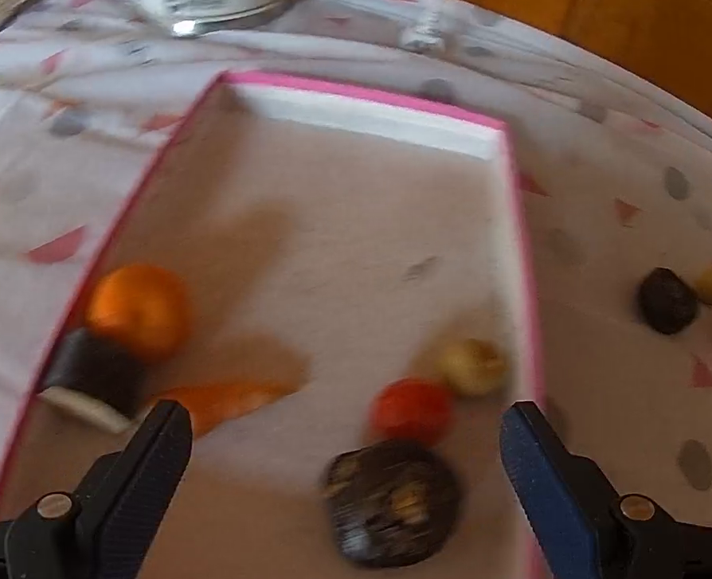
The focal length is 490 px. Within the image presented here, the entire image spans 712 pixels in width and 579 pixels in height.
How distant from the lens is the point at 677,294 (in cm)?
24.8

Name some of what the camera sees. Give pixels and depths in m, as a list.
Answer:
- dark block (95, 376): 0.155 m
- dark brown fruit (393, 503): 0.147 m
- pink-edged tray (516, 228): 0.235 m
- red fruit (412, 409): 0.176 m

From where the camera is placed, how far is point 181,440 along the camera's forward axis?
0.10m

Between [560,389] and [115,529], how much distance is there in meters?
0.21

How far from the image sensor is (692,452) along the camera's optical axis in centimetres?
21.0

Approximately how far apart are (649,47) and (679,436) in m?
0.40

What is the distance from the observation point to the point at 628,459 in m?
0.20

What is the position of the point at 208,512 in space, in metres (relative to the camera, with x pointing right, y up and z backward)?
(-0.054, -0.083, -0.163)

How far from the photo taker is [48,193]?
0.809 ft

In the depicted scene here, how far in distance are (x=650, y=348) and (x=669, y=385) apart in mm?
25

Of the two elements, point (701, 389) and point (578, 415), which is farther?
point (701, 389)

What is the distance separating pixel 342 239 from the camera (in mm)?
249

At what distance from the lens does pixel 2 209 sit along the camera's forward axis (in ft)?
0.77

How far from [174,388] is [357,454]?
0.08 m

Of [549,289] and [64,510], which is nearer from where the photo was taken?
[64,510]

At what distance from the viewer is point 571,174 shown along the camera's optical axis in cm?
32.9

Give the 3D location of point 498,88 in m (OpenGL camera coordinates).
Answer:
(0.107, 0.149, -0.332)

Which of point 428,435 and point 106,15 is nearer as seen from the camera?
point 428,435
